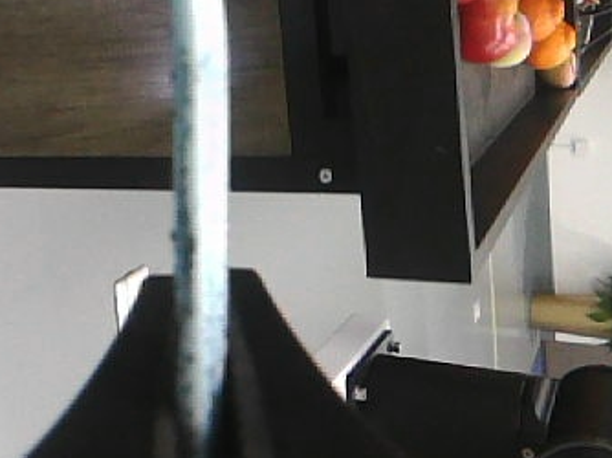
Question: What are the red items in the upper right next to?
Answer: Orange, round fruit

Question: how far away is the point located at (187,76) from the camera in this shot
(in metres) Leave out the unit.
Answer: 0.102

Question: dist the spot at pixel (19,294) to the point located at (187,76) in metres? Leave out the unit.
Answer: 1.356

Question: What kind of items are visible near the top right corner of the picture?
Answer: Fruit, apparently apples and oranges

Question: What is the depth value of the spot at pixel (19,294) in metres? Leave out the unit.
Answer: 1.383

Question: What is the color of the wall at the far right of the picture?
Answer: White

